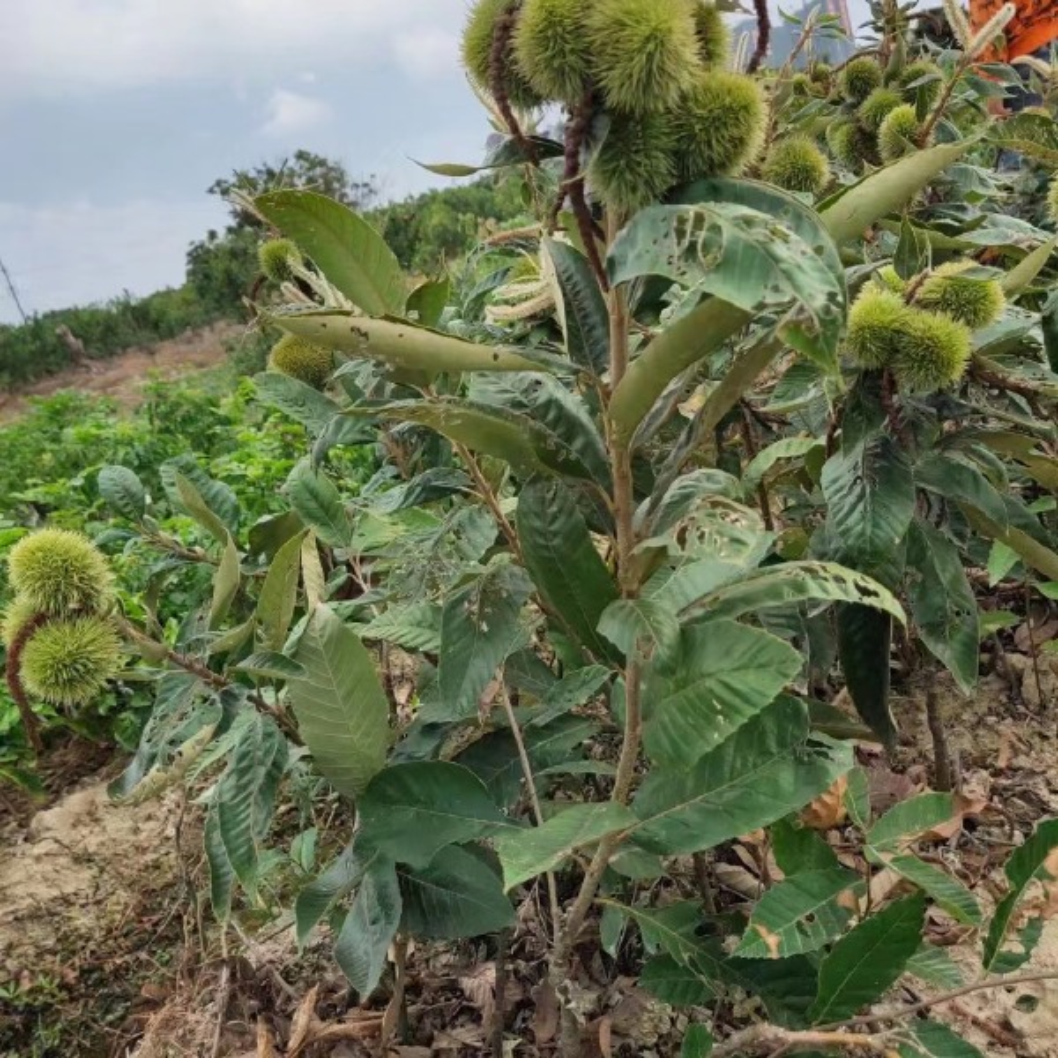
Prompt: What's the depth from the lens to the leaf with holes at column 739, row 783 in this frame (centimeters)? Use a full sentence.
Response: The leaf with holes at column 739, row 783 sits 91.1 centimeters from the camera.

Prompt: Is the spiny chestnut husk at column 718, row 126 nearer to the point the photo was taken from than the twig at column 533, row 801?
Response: Yes

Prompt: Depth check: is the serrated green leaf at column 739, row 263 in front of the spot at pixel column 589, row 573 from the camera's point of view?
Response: Yes

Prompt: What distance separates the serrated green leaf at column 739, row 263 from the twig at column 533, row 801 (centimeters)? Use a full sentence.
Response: The Euclidean distance from the serrated green leaf at column 739, row 263 to the twig at column 533, row 801 measures 42.7 centimeters.

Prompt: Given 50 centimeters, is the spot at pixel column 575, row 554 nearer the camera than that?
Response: No

